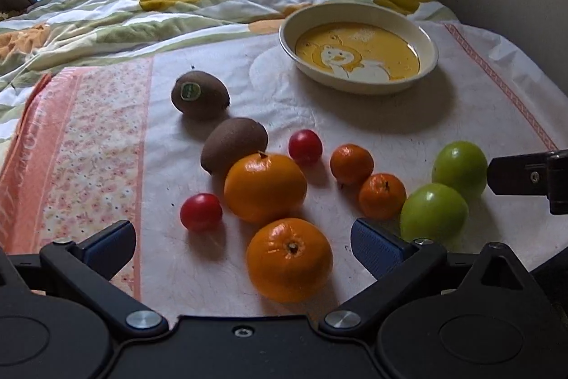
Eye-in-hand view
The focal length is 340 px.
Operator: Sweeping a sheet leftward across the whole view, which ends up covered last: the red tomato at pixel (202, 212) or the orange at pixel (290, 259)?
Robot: The red tomato.
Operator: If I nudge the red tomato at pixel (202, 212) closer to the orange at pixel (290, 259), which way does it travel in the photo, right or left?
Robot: Right.
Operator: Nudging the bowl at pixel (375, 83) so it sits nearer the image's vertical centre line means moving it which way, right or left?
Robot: Left.
